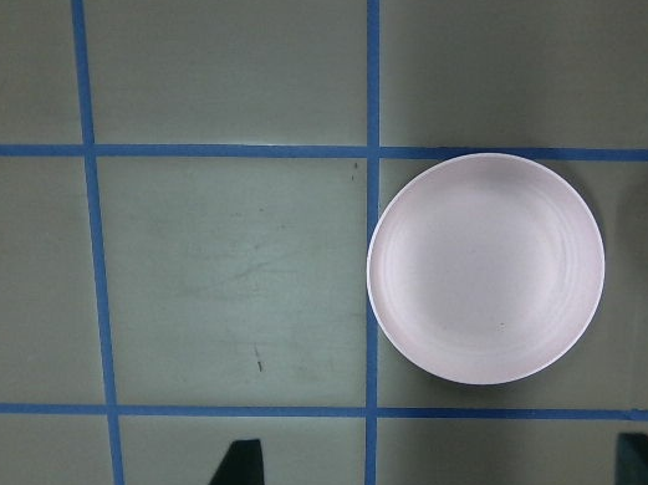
Width of the plate located at 488,255 greater than 14 centimetres? Answer in JSON.

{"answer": true}

